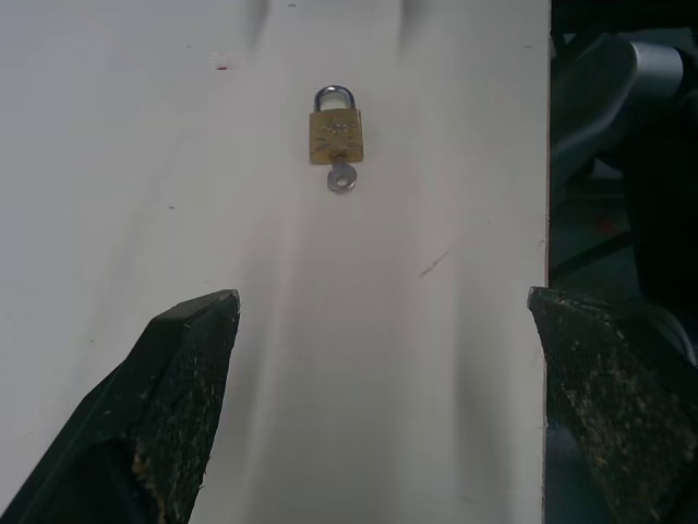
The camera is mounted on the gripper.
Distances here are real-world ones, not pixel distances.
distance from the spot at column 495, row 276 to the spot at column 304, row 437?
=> around 9.4 centimetres
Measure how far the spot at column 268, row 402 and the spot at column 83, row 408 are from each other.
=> around 9.6 centimetres
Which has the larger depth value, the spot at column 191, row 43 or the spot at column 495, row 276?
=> the spot at column 191, row 43
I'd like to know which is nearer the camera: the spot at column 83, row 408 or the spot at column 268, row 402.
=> the spot at column 83, row 408
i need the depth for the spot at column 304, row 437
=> around 14.8 centimetres
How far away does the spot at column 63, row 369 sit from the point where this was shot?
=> around 15.9 centimetres
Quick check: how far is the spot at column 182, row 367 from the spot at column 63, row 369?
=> around 12.1 centimetres
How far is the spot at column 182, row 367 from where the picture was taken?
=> around 7.0 centimetres
